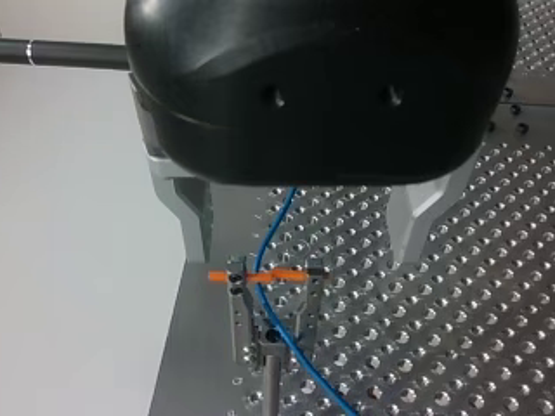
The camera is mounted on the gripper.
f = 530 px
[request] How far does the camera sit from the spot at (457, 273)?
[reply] Approximately 38.2 centimeters.
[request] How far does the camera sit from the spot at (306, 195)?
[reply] Approximately 43.5 centimeters.
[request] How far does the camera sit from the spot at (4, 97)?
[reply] Approximately 157.6 centimeters.
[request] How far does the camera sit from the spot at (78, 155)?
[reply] Approximately 134.2 centimeters.
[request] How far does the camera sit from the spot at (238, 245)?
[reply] Approximately 39.5 centimeters.
